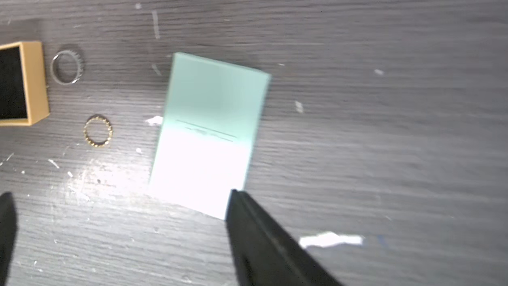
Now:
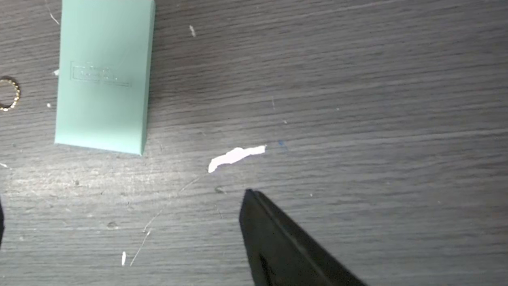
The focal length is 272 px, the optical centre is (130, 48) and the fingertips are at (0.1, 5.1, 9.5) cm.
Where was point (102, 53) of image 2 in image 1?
[209, 117]
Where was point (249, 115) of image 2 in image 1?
[349, 202]
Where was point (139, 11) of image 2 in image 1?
[252, 82]
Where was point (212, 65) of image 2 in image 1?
[316, 144]
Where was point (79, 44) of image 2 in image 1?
[186, 104]
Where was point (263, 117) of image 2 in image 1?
[364, 208]
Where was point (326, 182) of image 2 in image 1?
out of view
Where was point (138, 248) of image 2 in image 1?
out of view
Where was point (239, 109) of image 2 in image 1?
[339, 195]
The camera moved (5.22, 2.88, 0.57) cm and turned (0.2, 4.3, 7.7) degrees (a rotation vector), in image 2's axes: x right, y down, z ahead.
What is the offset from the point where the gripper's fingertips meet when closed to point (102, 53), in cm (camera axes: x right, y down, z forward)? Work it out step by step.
Match in image 1: (209, 117)
Lens distortion: small
Corrected for the turn = (209, 117) rotated by (-0.2, -4.3, -7.7) degrees = (196, 107)
Disparity in x = 196 - 102 = 94 px
Pixels from centre = 196 - 130 = 66 px
Depth = (focal length * move right - pixels from centre * move ahead) / disparity = (272 * 5.22 - 66 * 0.57) / 94 = (1419.84 - 37.62) / 94 = 1382.22 / 94 = 14.7 cm
Right of the camera = (x - centre x) * depth / focal length = (102 - 130) * 14.7 / 272 = -1.5 cm
Down from the camera = (y - centre y) * depth / focal length = (53 - 48) * 14.7 / 272 = 0.3 cm
From the fingertips = (right, down, depth) - fingertips = (-1.5, 0.3, 14.7) - (0.1, 5.1, 9.5) = (-1.6, -4.8, 5.2) cm
Between the fingers? no
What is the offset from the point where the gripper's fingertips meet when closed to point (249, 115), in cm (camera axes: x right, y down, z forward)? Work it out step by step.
Match in image 1: (349, 202)
Lens distortion: small
Corrected for the turn = (349, 202) rotated by (-0.2, -4.3, -7.7) degrees = (335, 167)
Disparity in x = 335 - 249 = 86 px
Pixels from centre = 335 - 130 = 205 px
Depth = (focal length * move right - pixels from centre * move ahead) / disparity = (272 * 5.22 - 205 * 0.57) / 86 = (1419.84 - 116.85) / 86 = 1302.99 / 86 = 15.2 cm
Right of the camera: about 6.6 cm
Down from the camera: about 3.5 cm
From the fingertips = (right, down, depth) - fingertips = (6.6, 3.5, 15.2) - (0.1, 5.1, 9.5) = (6.5, -1.6, 5.7) cm
Between the fingers? no
